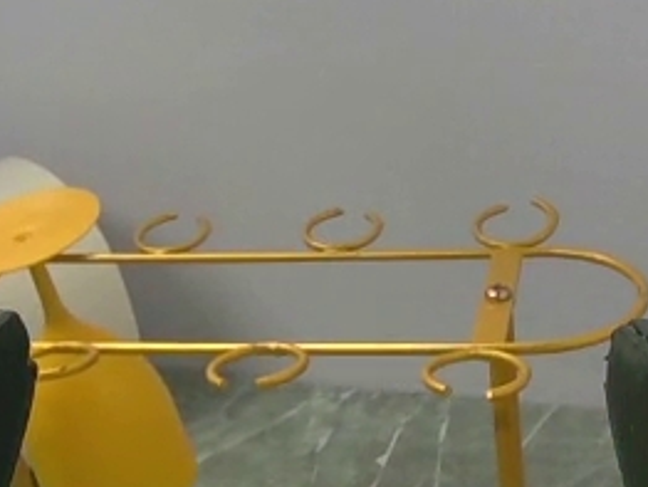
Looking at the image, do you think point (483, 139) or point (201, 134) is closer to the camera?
point (483, 139)

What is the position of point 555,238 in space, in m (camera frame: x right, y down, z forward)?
(0.178, -0.004, 0.743)

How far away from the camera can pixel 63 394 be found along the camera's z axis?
19.00 inches

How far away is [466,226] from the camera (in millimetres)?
765

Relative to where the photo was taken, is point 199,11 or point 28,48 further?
point 28,48

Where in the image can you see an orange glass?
(102, 423)

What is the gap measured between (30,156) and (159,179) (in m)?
0.131

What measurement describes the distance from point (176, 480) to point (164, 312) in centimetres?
41.4

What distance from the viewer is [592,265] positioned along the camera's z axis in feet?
2.439

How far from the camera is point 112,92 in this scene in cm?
81.8

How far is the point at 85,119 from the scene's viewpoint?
84.3cm

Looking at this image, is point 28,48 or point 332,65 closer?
point 332,65

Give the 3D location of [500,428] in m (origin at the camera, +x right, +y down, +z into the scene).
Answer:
(0.068, 0.071, 0.373)

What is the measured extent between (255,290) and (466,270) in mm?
198

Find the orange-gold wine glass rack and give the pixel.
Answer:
(498,376)

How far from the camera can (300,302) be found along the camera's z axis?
0.865m

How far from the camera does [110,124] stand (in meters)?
0.836

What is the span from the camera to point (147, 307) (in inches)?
36.70

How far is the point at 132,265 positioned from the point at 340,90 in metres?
0.291
